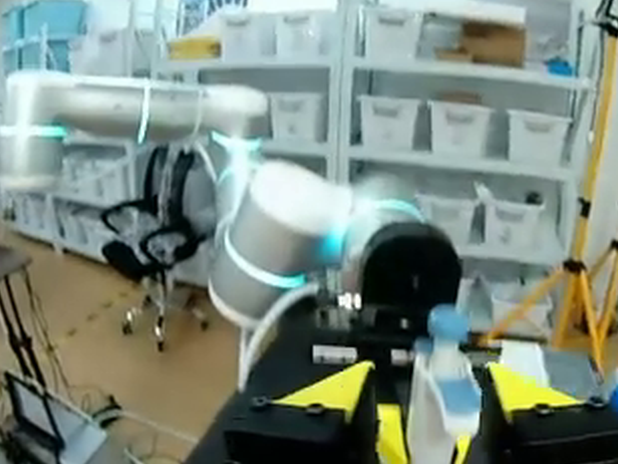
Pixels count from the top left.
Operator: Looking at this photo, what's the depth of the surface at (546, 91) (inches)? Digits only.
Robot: 75.2
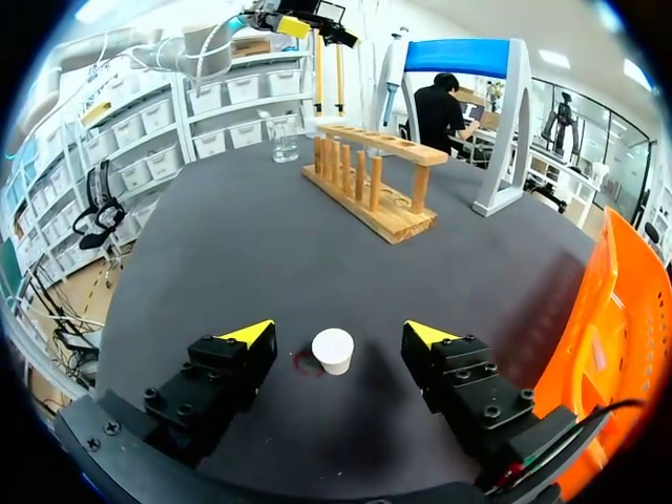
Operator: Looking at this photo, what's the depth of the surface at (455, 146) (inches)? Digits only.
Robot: 106.9
